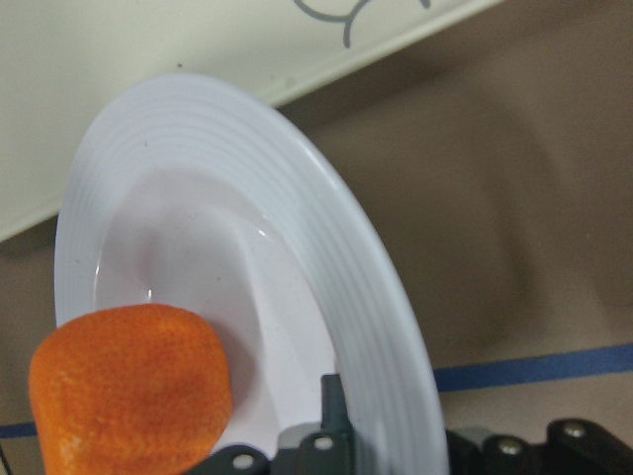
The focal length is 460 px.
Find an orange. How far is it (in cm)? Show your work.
Position in the image: (129, 386)
Opposite edges: (29, 389), (231, 389)
Span in the image = 231 - 29 = 202 px
Actual span ≈ 6.6 cm
Distance from the camera = focal length × actual span / span in the image = 460 × 6.6 / 202 = 15.0 cm
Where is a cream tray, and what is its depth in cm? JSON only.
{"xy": [89, 59], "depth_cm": 21.5}
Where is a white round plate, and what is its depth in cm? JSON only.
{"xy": [346, 278], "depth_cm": 11.0}
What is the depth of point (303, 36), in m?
0.174
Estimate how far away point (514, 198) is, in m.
0.160
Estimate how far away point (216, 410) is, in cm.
16.5
